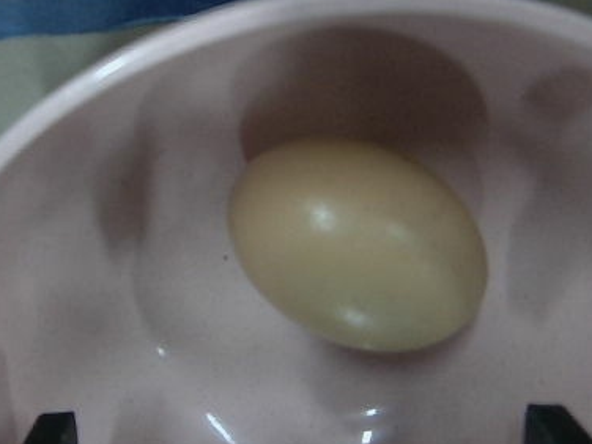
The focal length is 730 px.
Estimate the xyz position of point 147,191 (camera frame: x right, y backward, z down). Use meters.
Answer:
(-0.034, -0.165, -0.007)

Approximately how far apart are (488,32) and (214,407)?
11.4cm

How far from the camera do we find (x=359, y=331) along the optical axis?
15.6 centimetres

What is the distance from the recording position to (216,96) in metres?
0.15

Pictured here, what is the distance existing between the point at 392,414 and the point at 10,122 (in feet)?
0.39

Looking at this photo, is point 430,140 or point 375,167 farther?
point 430,140

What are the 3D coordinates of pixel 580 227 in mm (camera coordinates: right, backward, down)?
(60, -161, 1)

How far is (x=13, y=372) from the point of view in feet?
0.48

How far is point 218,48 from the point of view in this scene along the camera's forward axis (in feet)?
0.48

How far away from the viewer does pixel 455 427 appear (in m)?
0.19

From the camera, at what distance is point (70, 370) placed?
0.16 meters

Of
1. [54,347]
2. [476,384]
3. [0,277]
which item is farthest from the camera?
[476,384]

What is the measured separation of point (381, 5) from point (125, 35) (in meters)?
0.09

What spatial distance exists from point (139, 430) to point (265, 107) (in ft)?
0.27

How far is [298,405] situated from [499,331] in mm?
54

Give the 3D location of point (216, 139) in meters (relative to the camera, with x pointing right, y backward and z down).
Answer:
(-0.018, -0.163, -0.019)

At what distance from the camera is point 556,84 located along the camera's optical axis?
134 millimetres

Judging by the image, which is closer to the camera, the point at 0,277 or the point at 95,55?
the point at 0,277

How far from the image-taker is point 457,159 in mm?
171

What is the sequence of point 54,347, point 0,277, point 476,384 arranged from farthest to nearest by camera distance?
point 476,384 → point 54,347 → point 0,277

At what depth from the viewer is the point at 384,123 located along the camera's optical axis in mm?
167

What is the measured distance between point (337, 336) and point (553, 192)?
56 millimetres

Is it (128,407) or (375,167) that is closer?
(375,167)
